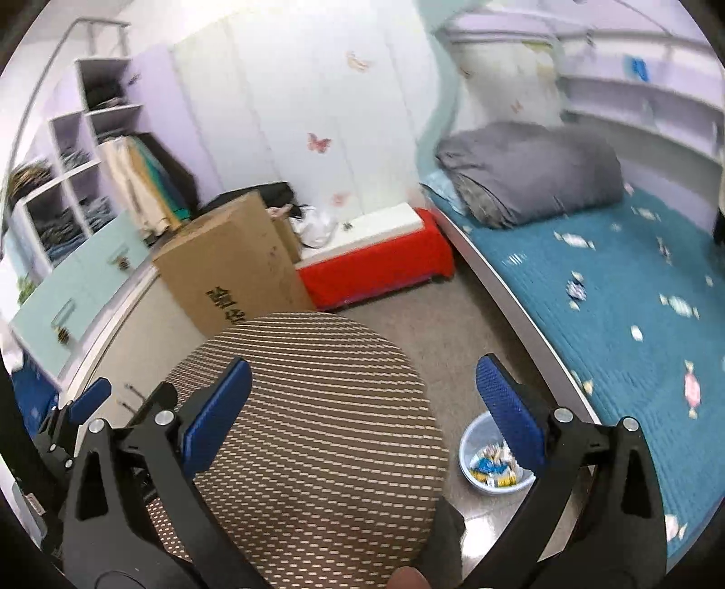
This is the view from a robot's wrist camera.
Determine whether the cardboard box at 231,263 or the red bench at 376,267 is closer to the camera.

The cardboard box sits closer.

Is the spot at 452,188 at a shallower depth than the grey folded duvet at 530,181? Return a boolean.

false

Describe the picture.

A gripper with blue pads is seen in a small bedroom with a teal-covered bed, a striped brown surface, a cardboard box, shelves of clothes and a small bin on the floor.

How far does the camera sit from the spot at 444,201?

Close to 136cm.

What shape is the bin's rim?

The bin's rim is round.

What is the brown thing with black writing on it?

A cardboard box

